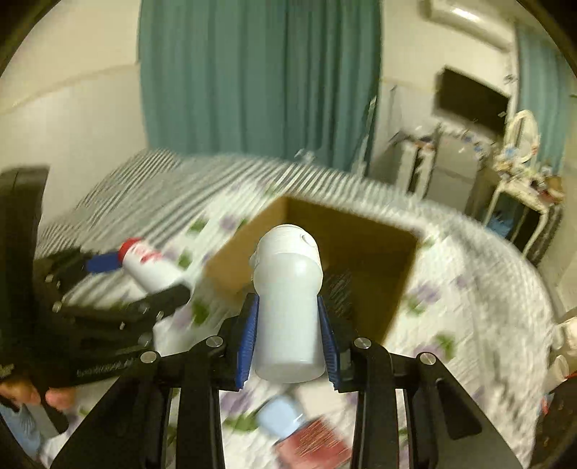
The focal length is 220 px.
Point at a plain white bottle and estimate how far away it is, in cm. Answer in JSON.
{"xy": [287, 277], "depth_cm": 10.9}
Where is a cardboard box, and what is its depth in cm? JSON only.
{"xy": [377, 253], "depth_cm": 32.8}
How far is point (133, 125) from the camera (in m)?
0.699
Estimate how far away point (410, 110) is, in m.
1.523
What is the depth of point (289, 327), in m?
0.093
